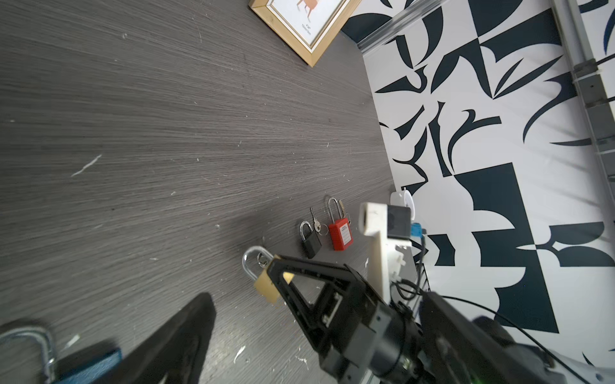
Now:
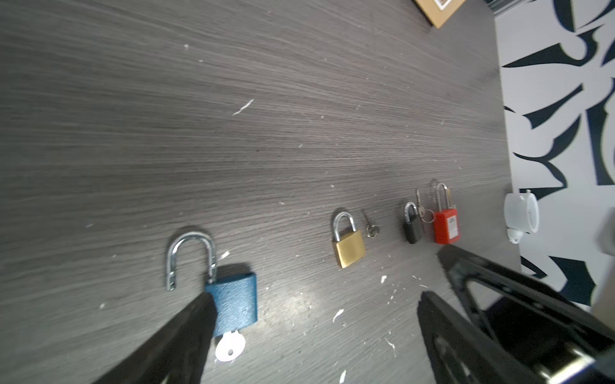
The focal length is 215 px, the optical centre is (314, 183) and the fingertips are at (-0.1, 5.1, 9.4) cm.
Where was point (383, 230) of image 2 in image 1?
[281, 254]
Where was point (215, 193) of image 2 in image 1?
[50, 272]
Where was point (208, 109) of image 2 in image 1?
[29, 176]
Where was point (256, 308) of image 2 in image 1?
out of view
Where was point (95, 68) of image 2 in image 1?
out of view
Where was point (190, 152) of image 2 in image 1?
[2, 232]
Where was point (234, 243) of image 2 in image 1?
[87, 322]
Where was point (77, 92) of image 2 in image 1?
out of view
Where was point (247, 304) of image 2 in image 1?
out of view
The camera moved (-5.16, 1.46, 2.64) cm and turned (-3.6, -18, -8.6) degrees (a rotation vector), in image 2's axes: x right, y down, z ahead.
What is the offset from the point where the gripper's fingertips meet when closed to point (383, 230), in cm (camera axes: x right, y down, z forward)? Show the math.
Match in image 1: (281, 254)
Lens distortion: small
Without the rotation = (281, 254) rotated by (3.6, 18, 8.6) degrees = (340, 238)
Shift in x = 340 - 383 = -43 px
Pixels from centre = 340 - 314 = 26 px
Depth = (focal length * move right - pixels from centre * move ahead) / shift = (215 * (-5.16) - 26 * 2.64) / (-43) = (-1109.4 - 68.64) / (-43) = -1178.04 / (-43) = 27.4 cm
Right of the camera ~ 8.7 cm
Down from the camera ~ 5.6 cm
Offset = (right, down, depth) - fingertips = (8.7, 5.6, 27.4) - (-0.1, 5.1, 9.4) = (8.8, 0.5, 18.0) cm
Would closing now pinch that exact spot? no
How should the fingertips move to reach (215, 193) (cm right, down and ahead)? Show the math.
Match in image 1: (50, 272)
Lens distortion: small
Without the rotation = (50, 272) rotated by (3.6, 18, 8.6) degrees = (172, 211)
Shift in x = 172 - 215 = -43 px
Pixels from centre = 172 - 314 = -142 px
Depth = (focal length * move right - pixels from centre * move ahead) / shift = (215 * (-5.16) - (-142) * 2.64) / (-43) = (-1109.4 - (-374.88)) / (-43) = -734.52 / (-43) = 17.1 cm
Right of the camera = (x - centre x) * depth / focal length = (215 - 314) * 17.1 / 215 = -7.9 cm
Down from the camera = (y - centre y) * depth / focal length = (193 - 183) * 17.1 / 215 = 0.8 cm
Offset = (right, down, depth) - fingertips = (-7.9, 0.8, 17.1) - (-0.1, 5.1, 9.4) = (-7.8, -4.3, 7.7) cm
Would closing now pinch that exact spot? no
